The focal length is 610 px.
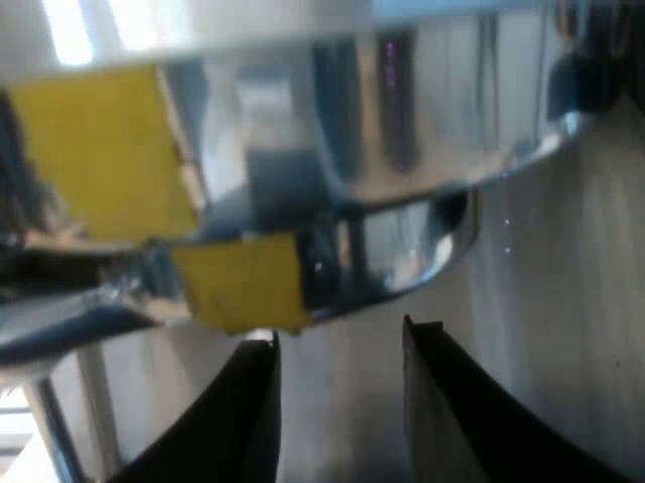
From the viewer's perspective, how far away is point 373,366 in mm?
195

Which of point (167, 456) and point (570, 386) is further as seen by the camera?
point (570, 386)

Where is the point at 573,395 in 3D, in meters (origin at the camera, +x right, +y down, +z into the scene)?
(0.076, 0.045, 0.195)

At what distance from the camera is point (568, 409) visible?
196 mm

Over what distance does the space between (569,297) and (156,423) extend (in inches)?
5.22

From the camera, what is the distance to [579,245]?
7.12 inches

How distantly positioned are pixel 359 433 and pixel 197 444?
0.134m

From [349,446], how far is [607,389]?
0.270 feet

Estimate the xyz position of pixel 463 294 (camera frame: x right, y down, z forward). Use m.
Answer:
(0.040, 0.013, 0.187)

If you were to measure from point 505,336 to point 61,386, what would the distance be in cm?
13.6

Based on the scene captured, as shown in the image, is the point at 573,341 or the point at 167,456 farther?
the point at 573,341

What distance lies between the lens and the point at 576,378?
0.193 meters

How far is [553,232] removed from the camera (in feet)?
0.590

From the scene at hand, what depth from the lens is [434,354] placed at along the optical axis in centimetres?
10.1

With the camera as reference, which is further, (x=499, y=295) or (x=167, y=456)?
(x=499, y=295)

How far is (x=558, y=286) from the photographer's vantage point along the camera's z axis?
0.605ft

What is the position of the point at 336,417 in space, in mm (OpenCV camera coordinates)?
(1, 53, 198)

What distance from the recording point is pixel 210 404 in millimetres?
83

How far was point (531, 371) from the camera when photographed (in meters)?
0.191

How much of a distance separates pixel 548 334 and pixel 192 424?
0.139 m

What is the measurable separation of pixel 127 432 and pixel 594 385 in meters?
0.147
